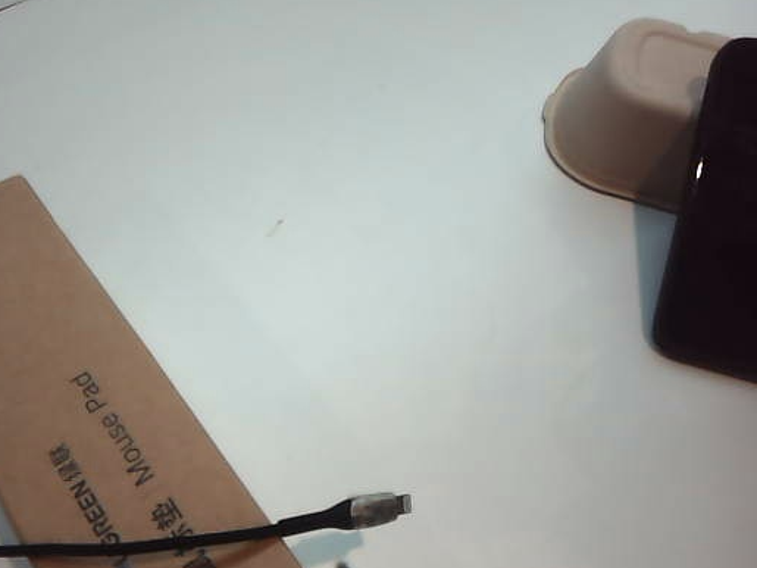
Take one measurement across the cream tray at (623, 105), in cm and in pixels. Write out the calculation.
Physical size: about 10.3 cm
Edge pixels: (599, 191), (652, 20)
Size in the image = sqrt((652 - 599)^2 + (191 - 20)^2) = 179 px
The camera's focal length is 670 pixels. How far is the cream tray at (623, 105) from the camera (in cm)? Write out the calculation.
Distance = focal length * physical size / size in the image = 670 * 10.3 / 179 = 38.6 cm
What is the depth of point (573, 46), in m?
0.455
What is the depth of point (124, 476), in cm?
22.0
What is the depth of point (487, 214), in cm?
37.3
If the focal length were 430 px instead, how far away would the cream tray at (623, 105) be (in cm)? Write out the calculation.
Distance = focal length * physical size / size in the image = 430 * 10.3 / 179 = 24.7 cm
